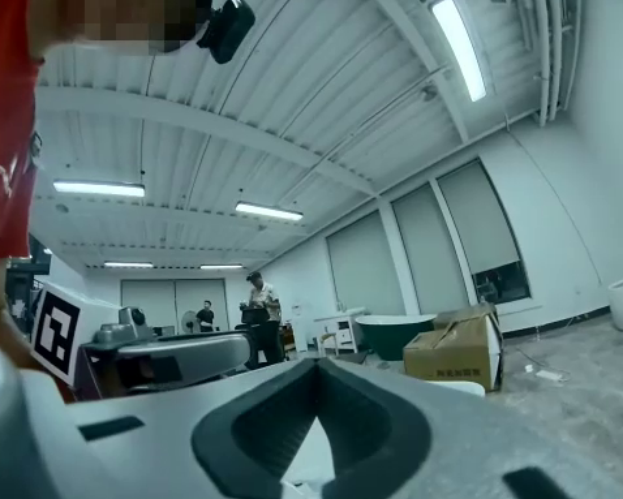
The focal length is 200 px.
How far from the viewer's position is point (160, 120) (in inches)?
54.39

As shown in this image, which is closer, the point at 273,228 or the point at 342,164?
the point at 342,164

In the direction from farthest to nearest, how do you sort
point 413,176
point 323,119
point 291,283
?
point 291,283 → point 413,176 → point 323,119

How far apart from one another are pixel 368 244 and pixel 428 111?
229.7 cm

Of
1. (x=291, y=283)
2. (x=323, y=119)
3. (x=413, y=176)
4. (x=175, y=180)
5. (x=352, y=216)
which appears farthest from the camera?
(x=291, y=283)

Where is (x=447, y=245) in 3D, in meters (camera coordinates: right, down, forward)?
(2.018, -0.086, 2.578)

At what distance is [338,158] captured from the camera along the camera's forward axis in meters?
2.643

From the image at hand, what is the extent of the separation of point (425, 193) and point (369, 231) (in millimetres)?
1173

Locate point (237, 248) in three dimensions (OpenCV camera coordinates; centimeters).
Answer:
(-190.4, -4.8, 493.6)

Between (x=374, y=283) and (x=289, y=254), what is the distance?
2311 millimetres

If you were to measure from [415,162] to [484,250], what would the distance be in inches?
66.58

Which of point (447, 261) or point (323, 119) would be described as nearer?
point (323, 119)

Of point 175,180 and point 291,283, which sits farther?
point 291,283

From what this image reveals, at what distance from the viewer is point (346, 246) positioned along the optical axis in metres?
3.890

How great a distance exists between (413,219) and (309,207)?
6.300 feet

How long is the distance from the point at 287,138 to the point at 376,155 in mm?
1309

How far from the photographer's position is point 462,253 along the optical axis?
94.64 inches

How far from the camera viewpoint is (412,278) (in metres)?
2.916

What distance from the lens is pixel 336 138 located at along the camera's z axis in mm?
2327

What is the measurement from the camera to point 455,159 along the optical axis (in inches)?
97.16

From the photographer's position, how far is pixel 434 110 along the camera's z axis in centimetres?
190.1

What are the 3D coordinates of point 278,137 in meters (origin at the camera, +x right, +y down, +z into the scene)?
(-0.385, -1.304, 2.131)

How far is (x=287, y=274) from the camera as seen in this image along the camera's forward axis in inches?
192.60
